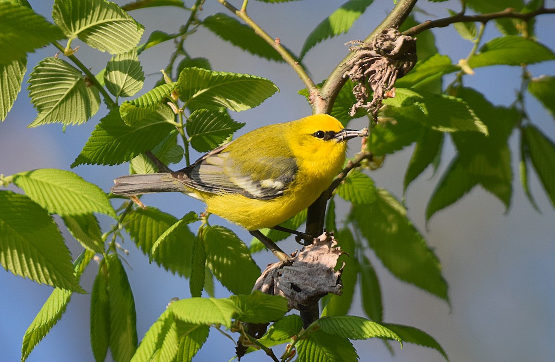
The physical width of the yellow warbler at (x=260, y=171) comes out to 4.6 centimeters.
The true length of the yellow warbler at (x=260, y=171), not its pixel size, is 12.5 centimeters.
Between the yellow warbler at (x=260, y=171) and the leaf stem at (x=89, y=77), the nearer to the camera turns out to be the leaf stem.
